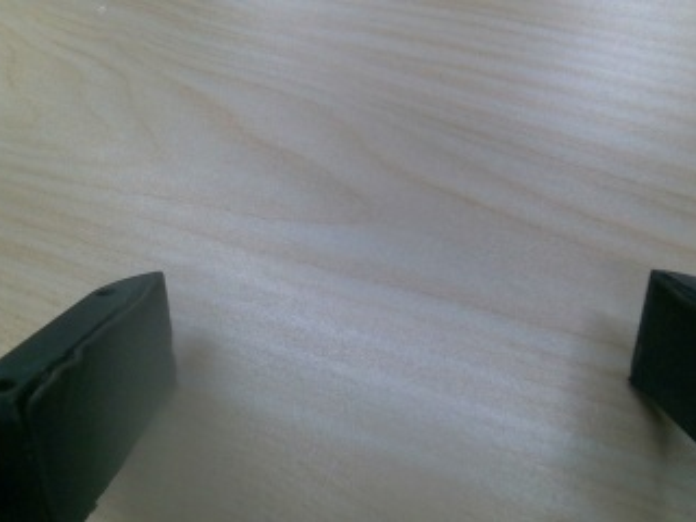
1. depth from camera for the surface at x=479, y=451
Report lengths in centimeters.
Around 9.0 centimeters
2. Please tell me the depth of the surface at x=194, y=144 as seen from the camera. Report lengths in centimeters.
Around 12.4 centimeters
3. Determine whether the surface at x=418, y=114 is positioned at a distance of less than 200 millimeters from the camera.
Yes
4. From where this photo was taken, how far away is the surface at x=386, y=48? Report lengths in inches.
Around 5.5 inches
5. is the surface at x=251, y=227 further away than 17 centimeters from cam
No
